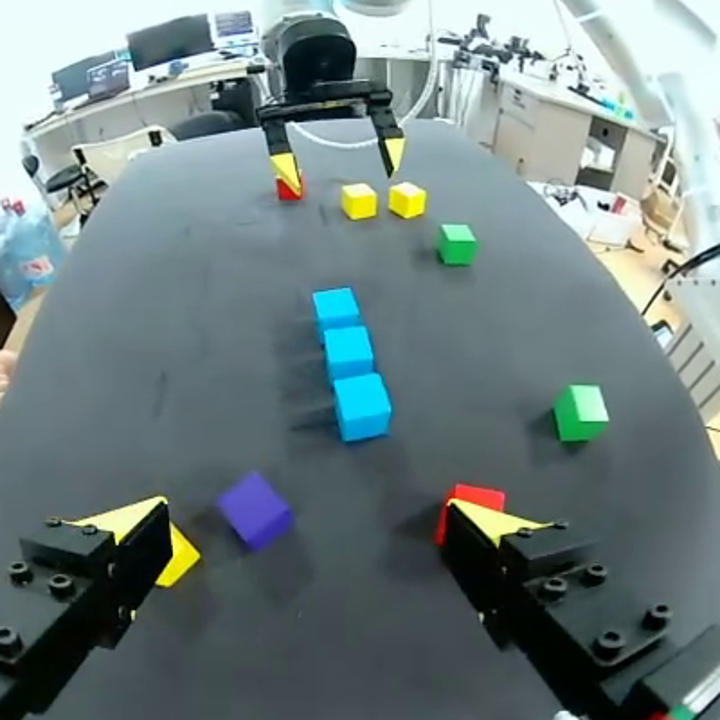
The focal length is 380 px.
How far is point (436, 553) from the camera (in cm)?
19.6
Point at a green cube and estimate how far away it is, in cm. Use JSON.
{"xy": [582, 413], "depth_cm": 21.0}
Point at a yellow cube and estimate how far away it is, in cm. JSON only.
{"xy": [405, 197], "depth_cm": 38.7}
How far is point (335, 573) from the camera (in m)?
0.194
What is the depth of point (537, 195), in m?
0.452
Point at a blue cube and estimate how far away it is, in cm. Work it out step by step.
Location: (362, 395)
Opposite edges: (357, 377), (369, 437)
Apparent span = sqrt((369 - 357)**2 + (437 - 377)**2) = 61 px
Actual span ~ 3.9 cm
Depth = focal length * actual span / apparent span = 380 * 3.9 / 61 = 24.3 cm
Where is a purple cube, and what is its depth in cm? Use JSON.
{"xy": [254, 510], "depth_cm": 19.3}
